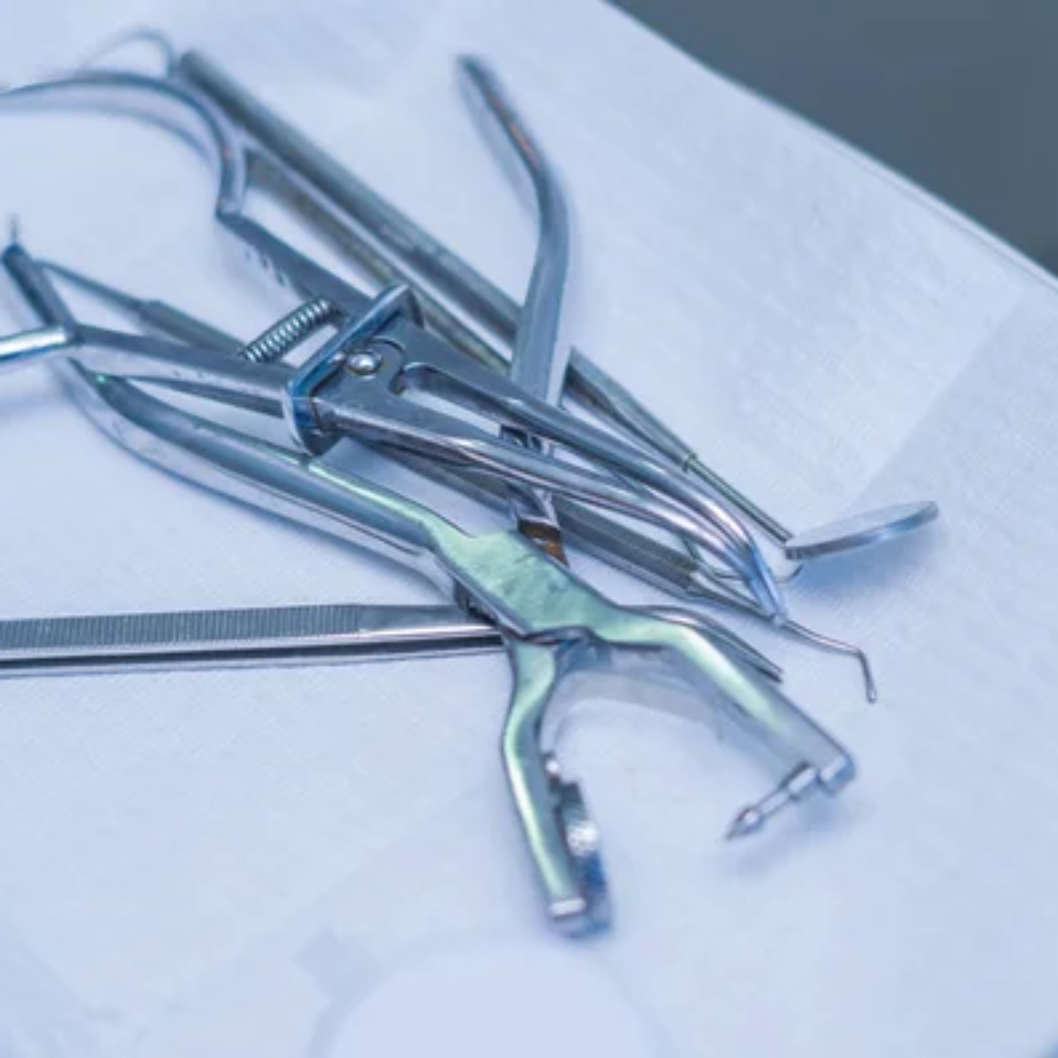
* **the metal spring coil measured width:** 0.005m.
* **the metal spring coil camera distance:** 0.450m.
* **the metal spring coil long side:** 0.018m.
